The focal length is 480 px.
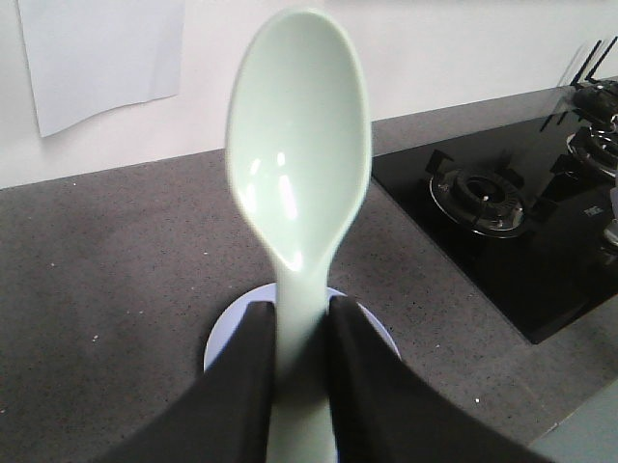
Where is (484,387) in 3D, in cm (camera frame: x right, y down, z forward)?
(21.9, 21.4, 56.9)

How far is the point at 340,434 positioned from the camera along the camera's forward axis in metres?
0.10

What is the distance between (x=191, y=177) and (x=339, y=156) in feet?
2.04

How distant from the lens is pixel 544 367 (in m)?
0.61

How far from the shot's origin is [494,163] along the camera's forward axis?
0.93m

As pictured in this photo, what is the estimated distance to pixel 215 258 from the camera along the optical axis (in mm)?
624

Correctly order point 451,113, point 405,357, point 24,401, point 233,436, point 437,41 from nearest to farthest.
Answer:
1. point 233,436
2. point 24,401
3. point 405,357
4. point 437,41
5. point 451,113

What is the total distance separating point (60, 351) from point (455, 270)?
20.40 inches

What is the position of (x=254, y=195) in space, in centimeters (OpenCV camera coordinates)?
(-1.2, -0.3, 12.9)

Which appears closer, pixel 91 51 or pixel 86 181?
pixel 91 51

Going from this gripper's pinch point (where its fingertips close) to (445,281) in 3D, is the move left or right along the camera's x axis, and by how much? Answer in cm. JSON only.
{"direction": "right", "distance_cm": 20.8}

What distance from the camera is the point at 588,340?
656 millimetres

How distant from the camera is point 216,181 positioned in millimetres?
731

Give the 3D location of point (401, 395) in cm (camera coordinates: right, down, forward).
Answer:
(1.6, 3.0, 7.6)

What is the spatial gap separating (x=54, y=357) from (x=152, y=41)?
1.241ft

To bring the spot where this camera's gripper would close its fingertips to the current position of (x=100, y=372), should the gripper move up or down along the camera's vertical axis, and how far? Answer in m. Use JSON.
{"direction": "down", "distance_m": 0.139}

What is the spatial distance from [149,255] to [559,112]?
1.02 m

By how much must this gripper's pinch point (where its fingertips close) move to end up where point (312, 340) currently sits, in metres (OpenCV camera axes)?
(0.003, 0.001, -0.010)

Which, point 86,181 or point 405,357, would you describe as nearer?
point 405,357

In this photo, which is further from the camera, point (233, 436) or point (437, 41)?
point (437, 41)

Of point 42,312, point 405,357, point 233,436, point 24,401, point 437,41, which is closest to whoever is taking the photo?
point 233,436

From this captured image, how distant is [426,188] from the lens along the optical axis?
82.1 cm

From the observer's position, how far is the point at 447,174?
83.4 centimetres

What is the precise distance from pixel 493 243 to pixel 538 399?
25.0 centimetres

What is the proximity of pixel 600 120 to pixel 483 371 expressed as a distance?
798mm

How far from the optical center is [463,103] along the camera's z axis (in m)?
1.09

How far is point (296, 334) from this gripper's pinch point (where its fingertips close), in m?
0.01
